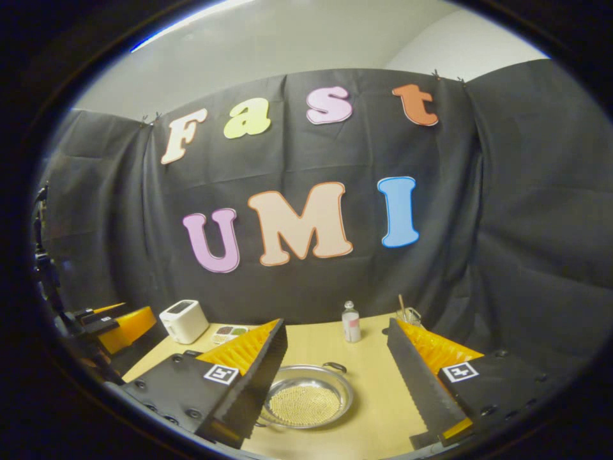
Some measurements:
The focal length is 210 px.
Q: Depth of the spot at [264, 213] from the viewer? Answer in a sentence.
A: The camera is separated from the spot at [264, 213] by 794 mm.
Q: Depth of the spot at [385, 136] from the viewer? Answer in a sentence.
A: The camera is separated from the spot at [385, 136] by 783 mm.
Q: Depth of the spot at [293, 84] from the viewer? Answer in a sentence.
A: The camera is separated from the spot at [293, 84] by 785 mm.
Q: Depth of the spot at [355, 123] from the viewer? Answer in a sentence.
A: The camera is separated from the spot at [355, 123] by 796 mm.
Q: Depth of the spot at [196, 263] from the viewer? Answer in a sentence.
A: The camera is separated from the spot at [196, 263] by 840 mm.
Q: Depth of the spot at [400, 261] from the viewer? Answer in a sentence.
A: The camera is separated from the spot at [400, 261] by 807 mm.
